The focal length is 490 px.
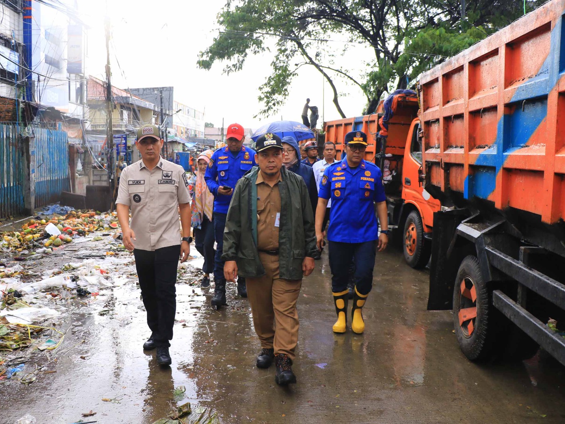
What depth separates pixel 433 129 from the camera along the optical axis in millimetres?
5462

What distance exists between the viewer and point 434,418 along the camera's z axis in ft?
10.6

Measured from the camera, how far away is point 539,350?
4.50 metres

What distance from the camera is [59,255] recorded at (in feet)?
27.7

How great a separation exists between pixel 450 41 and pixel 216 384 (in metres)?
10.6

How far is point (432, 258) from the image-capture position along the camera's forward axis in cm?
496

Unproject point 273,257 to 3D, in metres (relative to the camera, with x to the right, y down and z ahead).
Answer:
(-0.07, 0.35, 3.78)

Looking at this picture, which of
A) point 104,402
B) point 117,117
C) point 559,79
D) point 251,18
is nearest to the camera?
point 559,79

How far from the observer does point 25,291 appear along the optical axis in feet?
19.3

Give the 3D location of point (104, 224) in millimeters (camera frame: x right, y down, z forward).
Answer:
(-4440, 313, 12233)

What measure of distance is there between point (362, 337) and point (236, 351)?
1.25 m

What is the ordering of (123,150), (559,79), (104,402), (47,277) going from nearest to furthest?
(559,79)
(104,402)
(47,277)
(123,150)

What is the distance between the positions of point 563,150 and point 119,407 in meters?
3.18

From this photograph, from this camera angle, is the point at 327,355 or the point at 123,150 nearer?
the point at 327,355

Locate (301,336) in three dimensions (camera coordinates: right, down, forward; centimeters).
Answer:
(18, 120, 478)

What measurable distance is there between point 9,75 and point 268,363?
21.8m

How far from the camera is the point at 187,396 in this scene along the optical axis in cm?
348

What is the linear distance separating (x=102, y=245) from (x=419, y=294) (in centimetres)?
613

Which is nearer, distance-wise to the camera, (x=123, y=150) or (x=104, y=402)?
(x=104, y=402)

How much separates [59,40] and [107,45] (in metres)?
14.3

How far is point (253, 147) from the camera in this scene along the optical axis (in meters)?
4.54

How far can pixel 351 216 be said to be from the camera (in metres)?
4.68

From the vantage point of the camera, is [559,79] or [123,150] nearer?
[559,79]
